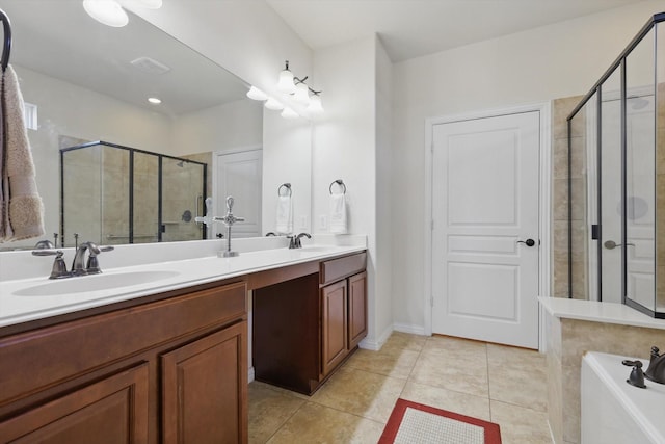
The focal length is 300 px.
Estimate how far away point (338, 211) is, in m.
2.535
